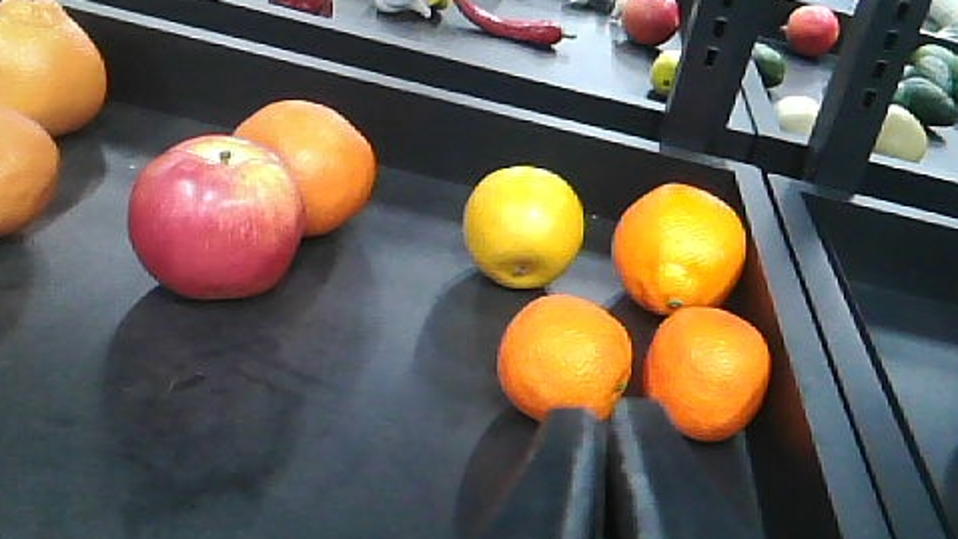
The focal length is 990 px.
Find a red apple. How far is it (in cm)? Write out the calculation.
Position in the image: (215, 205)
Endpoints: (216, 135), (216, 297)
Span in the image = 297 - 135 = 162 px
Physical span ≈ 9.6 cm
Distance from the camera = focal length × physical span / span in the image = 990 × 9.6 / 162 = 58.7 cm
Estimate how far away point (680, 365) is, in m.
0.554
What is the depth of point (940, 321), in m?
0.820
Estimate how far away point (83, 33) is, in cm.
70.4
